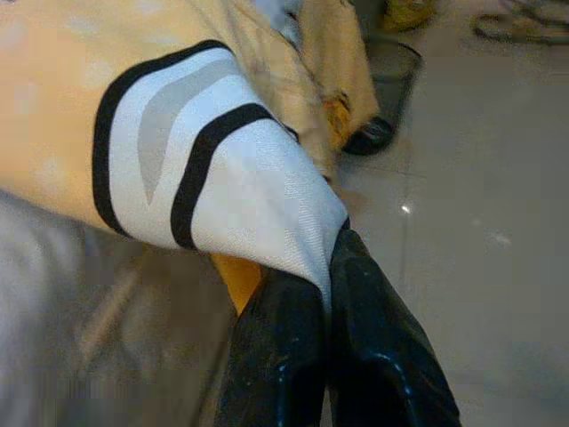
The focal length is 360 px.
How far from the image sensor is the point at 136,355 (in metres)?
0.232

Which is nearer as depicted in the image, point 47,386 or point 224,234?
point 224,234

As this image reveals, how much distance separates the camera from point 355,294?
0.065 m

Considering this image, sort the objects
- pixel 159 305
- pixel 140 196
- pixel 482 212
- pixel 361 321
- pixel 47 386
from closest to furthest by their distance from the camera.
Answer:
pixel 361 321, pixel 140 196, pixel 47 386, pixel 159 305, pixel 482 212

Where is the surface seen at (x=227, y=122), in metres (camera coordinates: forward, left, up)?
(0.085, 0.014, 0.021)

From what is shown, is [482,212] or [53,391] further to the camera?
[482,212]

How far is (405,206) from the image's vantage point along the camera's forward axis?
957 mm

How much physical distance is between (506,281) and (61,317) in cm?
91.9

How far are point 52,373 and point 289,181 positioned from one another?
186 mm

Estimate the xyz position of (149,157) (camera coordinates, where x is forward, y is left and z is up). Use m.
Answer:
(0.091, 0.034, 0.014)

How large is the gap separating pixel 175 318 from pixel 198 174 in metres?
0.209

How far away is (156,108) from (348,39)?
0.674 m

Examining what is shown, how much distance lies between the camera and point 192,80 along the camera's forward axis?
0.327 ft

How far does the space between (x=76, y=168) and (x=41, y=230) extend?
113mm

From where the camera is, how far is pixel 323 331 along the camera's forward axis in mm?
62

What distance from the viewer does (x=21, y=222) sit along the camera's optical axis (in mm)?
185

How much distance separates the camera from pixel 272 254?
0.070 m

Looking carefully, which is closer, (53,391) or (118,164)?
(118,164)

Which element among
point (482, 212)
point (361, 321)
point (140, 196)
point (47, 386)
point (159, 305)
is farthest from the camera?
point (482, 212)

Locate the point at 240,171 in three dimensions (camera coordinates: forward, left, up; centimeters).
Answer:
(7.7, 1.0, 0.9)

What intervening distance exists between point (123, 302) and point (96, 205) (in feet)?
0.468

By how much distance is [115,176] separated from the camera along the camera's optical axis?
0.317 feet

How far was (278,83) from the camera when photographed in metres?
0.353
